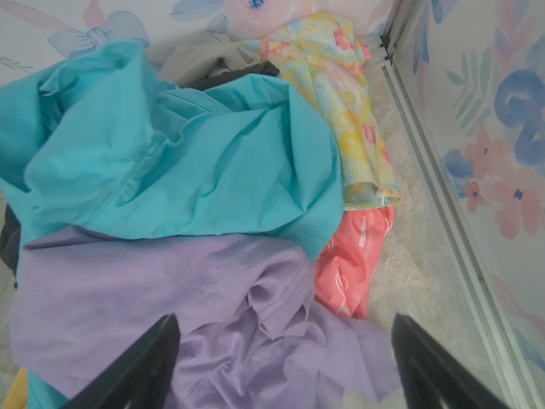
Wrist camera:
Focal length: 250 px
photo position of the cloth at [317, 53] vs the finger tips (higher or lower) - Higher.
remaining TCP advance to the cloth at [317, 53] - 32.6 cm.
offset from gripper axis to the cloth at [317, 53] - 4.9 cm right, then 8.7 cm up.
